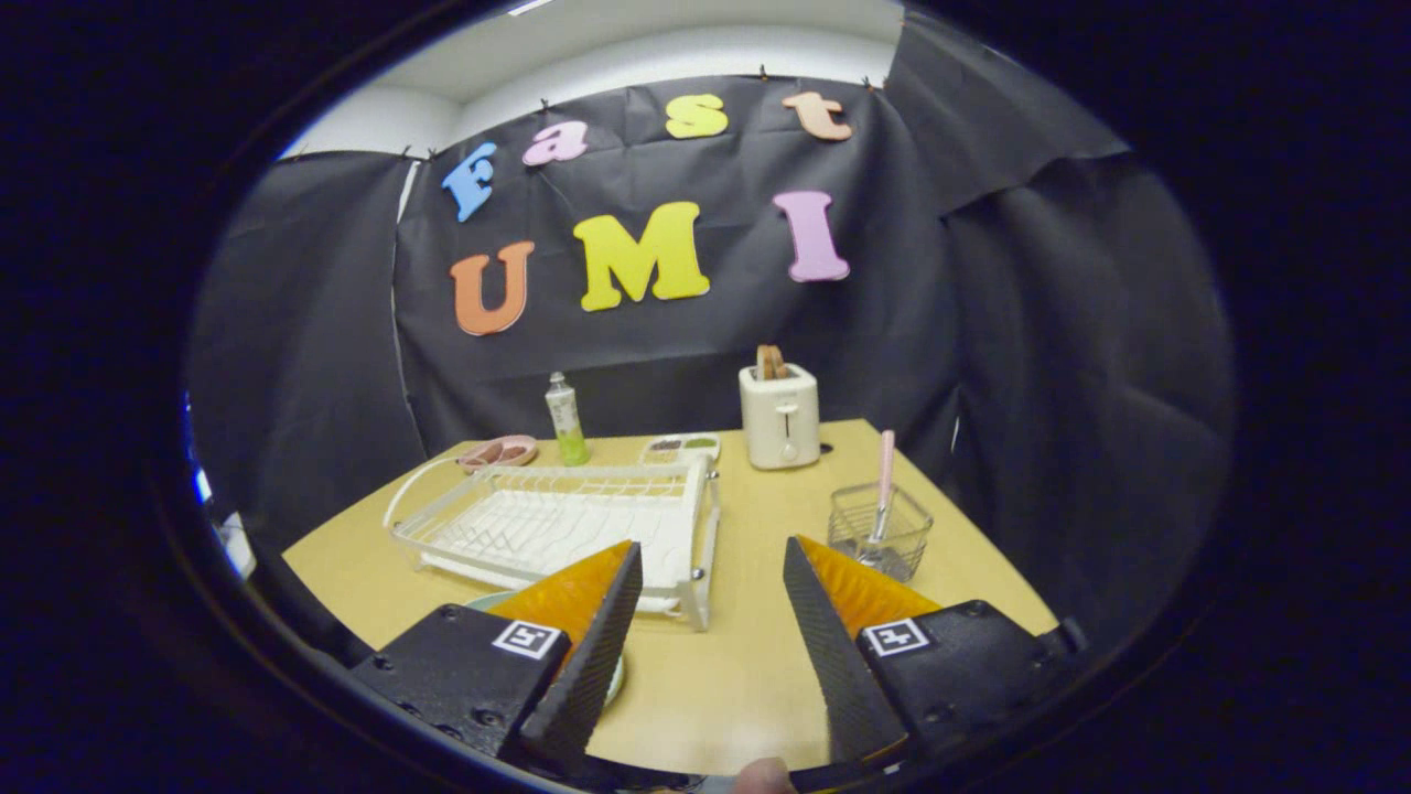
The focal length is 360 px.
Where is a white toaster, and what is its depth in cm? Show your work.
Position in the image: (776, 400)
Edge pixels: (742, 419), (818, 413)
Span in pixels = √((818 − 742)² + (419 − 413)²) = 76 px
Real span ≈ 12.7 cm
Distance = focal length × real span / span in pixels = 360 × 12.7 / 76 = 60.2 cm
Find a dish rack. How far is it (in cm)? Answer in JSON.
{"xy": [521, 519], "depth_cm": 47.1}
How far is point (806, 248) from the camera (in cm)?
83.6
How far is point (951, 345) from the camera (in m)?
0.836
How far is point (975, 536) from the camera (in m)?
0.311
